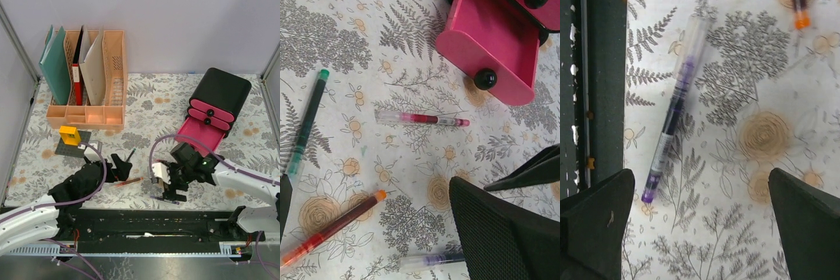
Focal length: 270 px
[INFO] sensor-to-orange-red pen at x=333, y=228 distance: 0.23 meters
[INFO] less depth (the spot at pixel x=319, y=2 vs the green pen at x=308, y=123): the green pen at x=308, y=123
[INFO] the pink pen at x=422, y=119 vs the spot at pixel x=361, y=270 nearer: the spot at pixel x=361, y=270
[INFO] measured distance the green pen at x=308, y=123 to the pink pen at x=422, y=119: 0.14 meters
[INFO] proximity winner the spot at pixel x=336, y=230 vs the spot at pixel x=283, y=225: the spot at pixel x=283, y=225
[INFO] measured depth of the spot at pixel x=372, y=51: 0.32 meters
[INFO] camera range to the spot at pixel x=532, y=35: 0.50 meters
